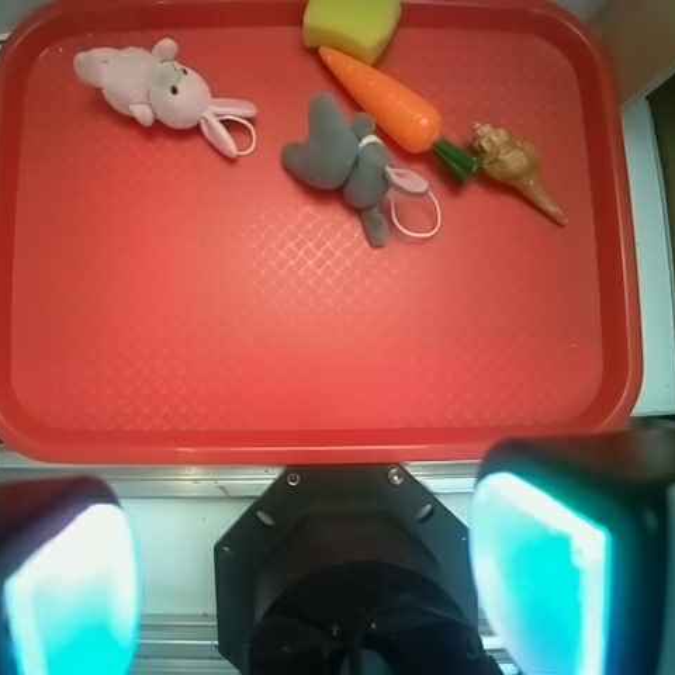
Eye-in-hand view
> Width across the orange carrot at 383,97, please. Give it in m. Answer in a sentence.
Edge to edge, the orange carrot at 383,97 spans 0.025m.
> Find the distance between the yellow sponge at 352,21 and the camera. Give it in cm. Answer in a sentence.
The distance from the camera to the yellow sponge at 352,21 is 26.8cm.
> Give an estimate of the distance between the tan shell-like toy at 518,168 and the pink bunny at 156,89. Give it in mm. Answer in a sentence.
Measured point to point, the tan shell-like toy at 518,168 and the pink bunny at 156,89 are 215mm apart.
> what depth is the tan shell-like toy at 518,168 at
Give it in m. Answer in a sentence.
The tan shell-like toy at 518,168 sits 0.270m from the camera.
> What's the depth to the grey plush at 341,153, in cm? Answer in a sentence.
The estimated depth of the grey plush at 341,153 from the camera is 25.1cm.
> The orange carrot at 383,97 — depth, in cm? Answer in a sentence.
The z-distance from the camera to the orange carrot at 383,97 is 27.0cm.
